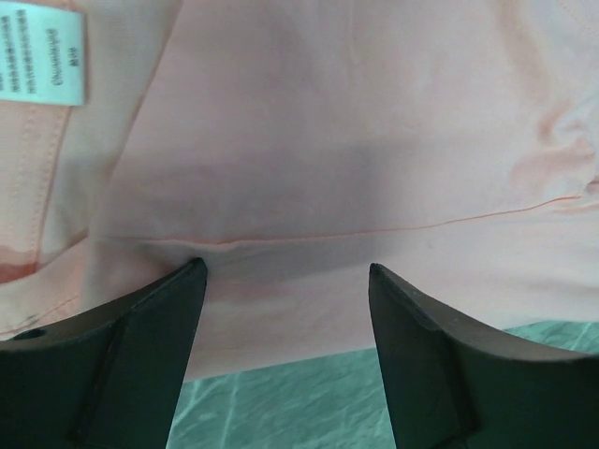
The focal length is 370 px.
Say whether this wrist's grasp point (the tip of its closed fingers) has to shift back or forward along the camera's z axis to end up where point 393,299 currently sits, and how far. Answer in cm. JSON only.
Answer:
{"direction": "back", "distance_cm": 3.9}

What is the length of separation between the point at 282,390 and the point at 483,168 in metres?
0.15

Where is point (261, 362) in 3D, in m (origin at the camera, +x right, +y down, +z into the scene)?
(-0.018, 0.067, 0.181)

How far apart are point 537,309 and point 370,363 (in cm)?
12.1

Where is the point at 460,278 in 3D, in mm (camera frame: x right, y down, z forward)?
(91, 29, 203)

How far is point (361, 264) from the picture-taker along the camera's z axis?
177 millimetres

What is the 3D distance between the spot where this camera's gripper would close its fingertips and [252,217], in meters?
0.03

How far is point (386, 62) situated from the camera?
0.469 ft

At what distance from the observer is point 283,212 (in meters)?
0.15

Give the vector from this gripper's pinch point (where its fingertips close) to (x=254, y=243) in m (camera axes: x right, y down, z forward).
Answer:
(-0.013, -0.011, 0.005)

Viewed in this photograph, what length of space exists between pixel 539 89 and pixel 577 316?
17.8cm

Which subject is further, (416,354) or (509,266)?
(509,266)

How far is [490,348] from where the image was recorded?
6.7cm

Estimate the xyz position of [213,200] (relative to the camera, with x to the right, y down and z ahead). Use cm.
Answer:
(-3.2, -1.0, 14.0)

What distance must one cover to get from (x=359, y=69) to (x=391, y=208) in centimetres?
6.3

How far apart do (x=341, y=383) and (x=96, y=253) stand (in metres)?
0.15

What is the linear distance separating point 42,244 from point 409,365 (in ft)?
0.42

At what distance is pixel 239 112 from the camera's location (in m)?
0.13

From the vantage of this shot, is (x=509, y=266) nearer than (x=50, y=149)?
No

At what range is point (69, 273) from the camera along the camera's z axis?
0.14m

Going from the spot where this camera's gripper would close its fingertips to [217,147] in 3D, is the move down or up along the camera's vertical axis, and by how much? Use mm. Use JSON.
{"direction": "up", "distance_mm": 47}

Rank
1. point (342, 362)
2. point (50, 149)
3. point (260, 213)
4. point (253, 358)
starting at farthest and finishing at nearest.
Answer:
point (342, 362) → point (253, 358) → point (260, 213) → point (50, 149)

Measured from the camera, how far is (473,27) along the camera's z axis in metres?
0.15

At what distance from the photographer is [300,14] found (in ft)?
0.41

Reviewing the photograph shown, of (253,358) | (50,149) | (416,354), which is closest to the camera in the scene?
(416,354)

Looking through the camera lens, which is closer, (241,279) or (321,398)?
(241,279)

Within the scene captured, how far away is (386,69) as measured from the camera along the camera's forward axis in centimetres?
14.4
